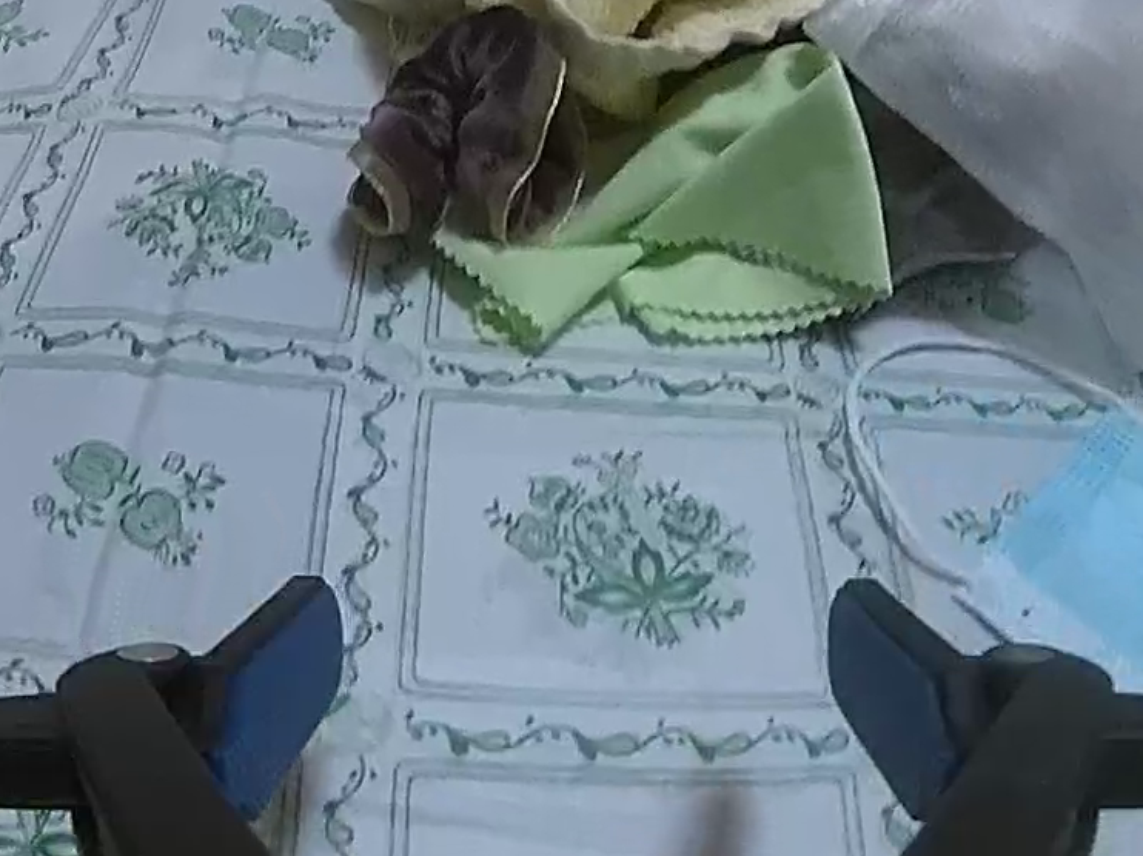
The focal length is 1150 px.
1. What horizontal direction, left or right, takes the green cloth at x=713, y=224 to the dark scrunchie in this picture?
left
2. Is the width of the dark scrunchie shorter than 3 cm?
no
